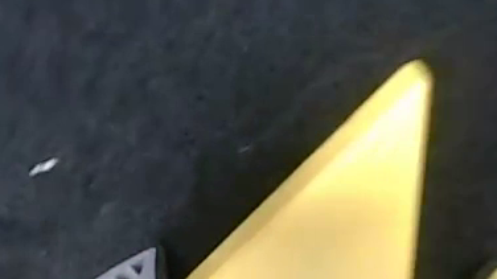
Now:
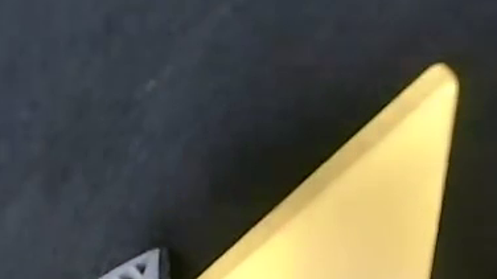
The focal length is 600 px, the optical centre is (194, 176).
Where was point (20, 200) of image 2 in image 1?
[105, 212]
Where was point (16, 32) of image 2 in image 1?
[147, 59]
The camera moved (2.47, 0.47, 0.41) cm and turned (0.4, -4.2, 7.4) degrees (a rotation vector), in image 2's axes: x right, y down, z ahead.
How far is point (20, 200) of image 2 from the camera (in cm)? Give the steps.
In image 1: (105, 212)
Lens distortion: small
Corrected for the turn = (105, 212) rotated by (-0.4, 4.2, -7.4) degrees = (155, 224)
Disparity in x = 155 - 20 = 135 px
Pixels from centre = 155 - 194 = -39 px
Depth = (focal length · move right - pixels from centre · move ahead) / disparity = (600 · 2.47 - (-39) · 0.41) / 135 = (1482 - (-15.99)) / 135 = 1497.99 / 135 = 11.1 cm
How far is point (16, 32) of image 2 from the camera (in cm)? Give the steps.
In image 1: (147, 59)
Lens distortion: small
Corrected for the turn = (147, 59) rotated by (-0.4, 4.2, -7.4) degrees = (177, 68)
Disparity in x = 177 - 16 = 161 px
Pixels from centre = 177 - 194 = -17 px
Depth = (focal length · move right - pixels from centre · move ahead) / disparity = (600 · 2.47 - (-17) · 0.41) / 161 = (1482 - (-6.97)) / 161 = 1488.97 / 161 = 9.2 cm
